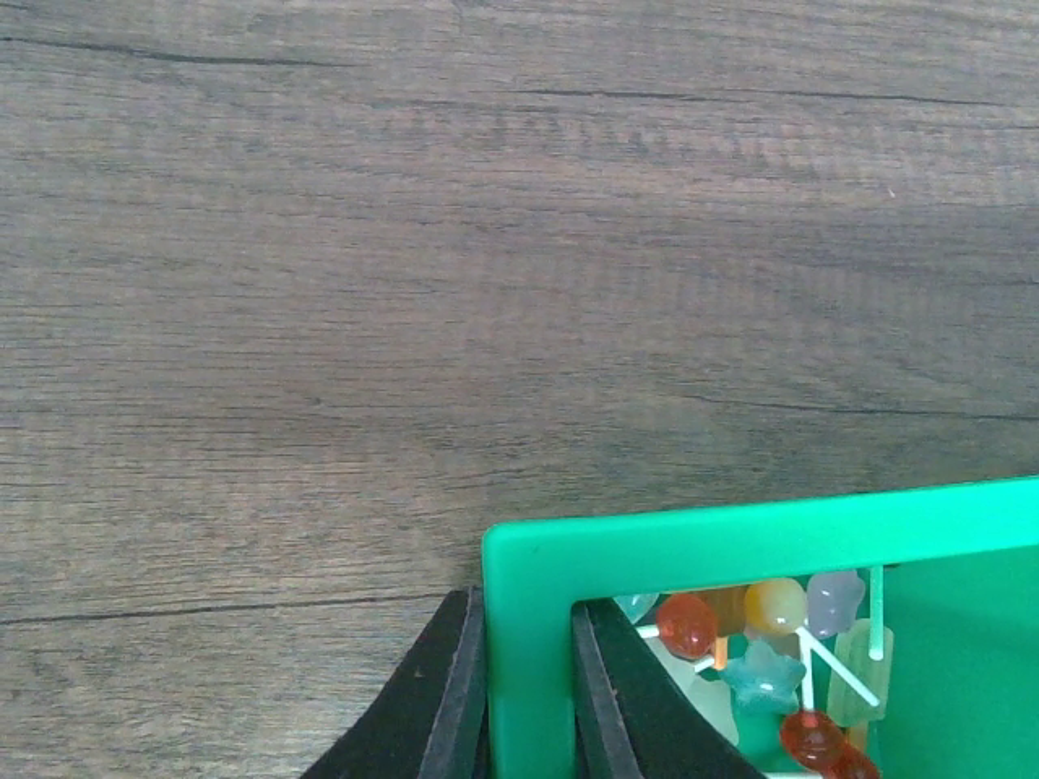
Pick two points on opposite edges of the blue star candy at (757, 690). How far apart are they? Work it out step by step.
Physical span ~ 1.6 cm
Edges: (745, 711), (780, 656)
Span in the image = sqrt((780 - 745)**2 + (711 - 656)**2) = 65 px
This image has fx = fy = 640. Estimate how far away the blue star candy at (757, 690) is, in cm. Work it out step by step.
Depth = focal length * physical span / span in the image = 640 * 1.6 / 65 = 15.8 cm
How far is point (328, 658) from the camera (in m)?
0.146
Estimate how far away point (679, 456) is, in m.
0.168
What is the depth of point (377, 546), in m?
0.151
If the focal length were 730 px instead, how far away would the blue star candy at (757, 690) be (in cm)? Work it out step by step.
Depth = focal length * physical span / span in the image = 730 * 1.6 / 65 = 18.0 cm
